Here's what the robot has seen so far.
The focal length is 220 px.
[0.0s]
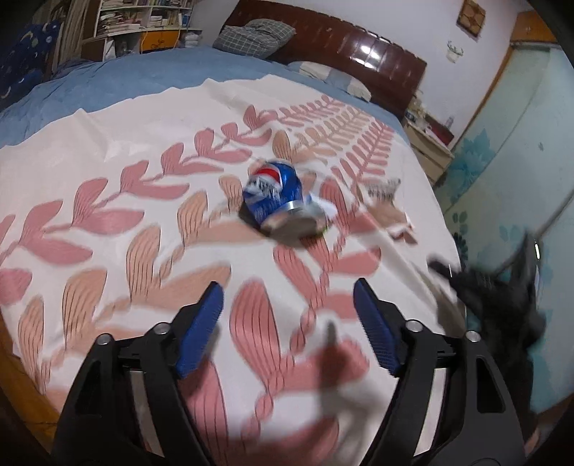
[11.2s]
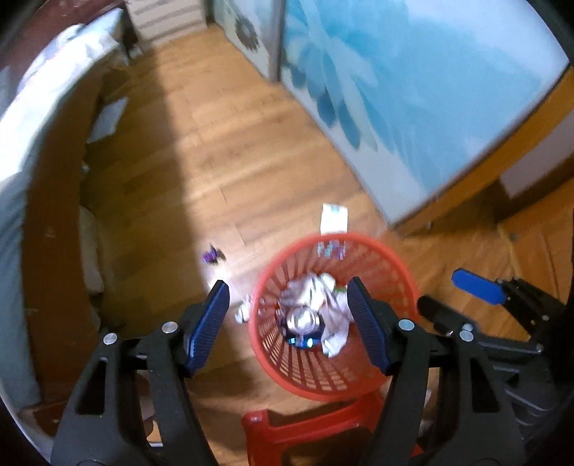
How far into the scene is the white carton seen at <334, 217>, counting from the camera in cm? 61.4 centimetres
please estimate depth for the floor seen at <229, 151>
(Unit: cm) 66.3 centimetres
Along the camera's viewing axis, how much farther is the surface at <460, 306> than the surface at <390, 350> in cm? 48.8 centimetres
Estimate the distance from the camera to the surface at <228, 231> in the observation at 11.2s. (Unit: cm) 58.0 centimetres
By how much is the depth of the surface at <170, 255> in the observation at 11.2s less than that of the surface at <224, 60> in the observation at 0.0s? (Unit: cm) 37.4 centimetres
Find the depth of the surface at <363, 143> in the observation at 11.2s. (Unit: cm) 56.1 centimetres
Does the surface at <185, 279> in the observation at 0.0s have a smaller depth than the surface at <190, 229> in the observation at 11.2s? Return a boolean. true
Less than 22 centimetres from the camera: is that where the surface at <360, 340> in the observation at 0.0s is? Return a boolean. true
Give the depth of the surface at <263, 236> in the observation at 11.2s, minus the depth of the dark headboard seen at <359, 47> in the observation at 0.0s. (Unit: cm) -67.5 centimetres
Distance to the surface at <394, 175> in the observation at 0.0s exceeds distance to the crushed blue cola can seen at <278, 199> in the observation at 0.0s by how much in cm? 28.8 centimetres
